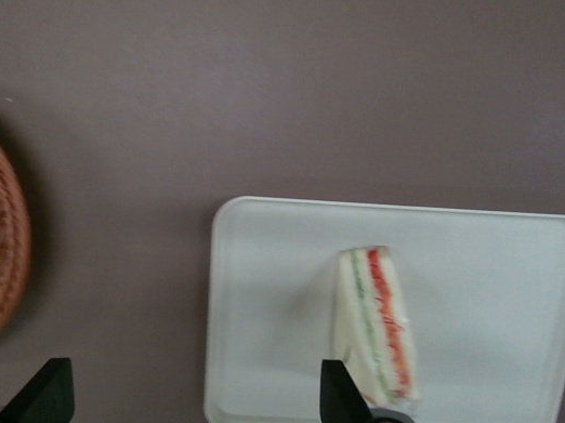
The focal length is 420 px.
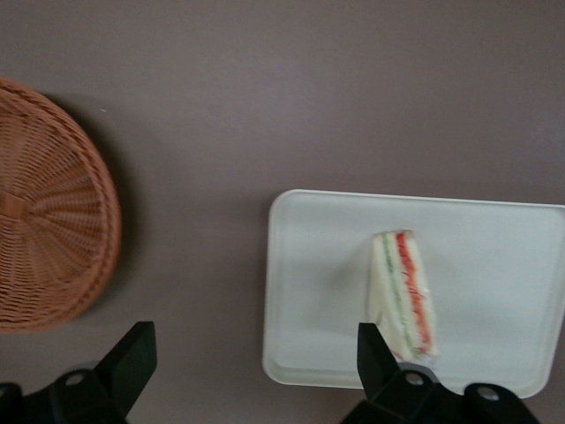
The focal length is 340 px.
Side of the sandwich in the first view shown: right.
